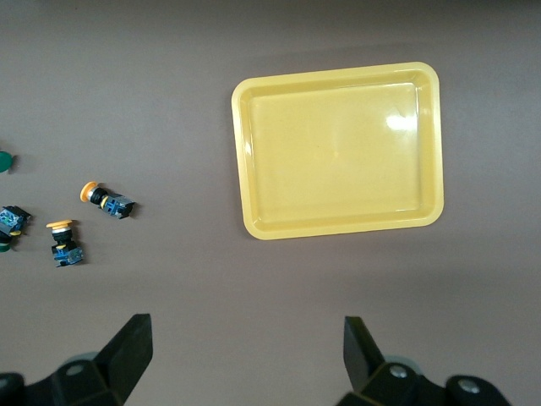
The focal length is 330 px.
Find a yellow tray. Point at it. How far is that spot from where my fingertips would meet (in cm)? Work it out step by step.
Where the fingertips would meet: at (251, 323), depth: about 16.4 cm
Yellow tray: at (338, 149), depth: about 55.8 cm
Forward = object depth - fingertip depth = 55.8 - 16.4 = 39.4 cm
Right of the fingertips: about 12.3 cm
Down from the fingertips: about -15.4 cm
Total distance = sqrt(forward^2 + right^2 + down^2) = sqrt(39.4^2 + 12.3^2 + (-15.4)^2) = 44.1 cm
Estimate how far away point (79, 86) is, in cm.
56.1
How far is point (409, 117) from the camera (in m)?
0.549
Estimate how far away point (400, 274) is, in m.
0.578
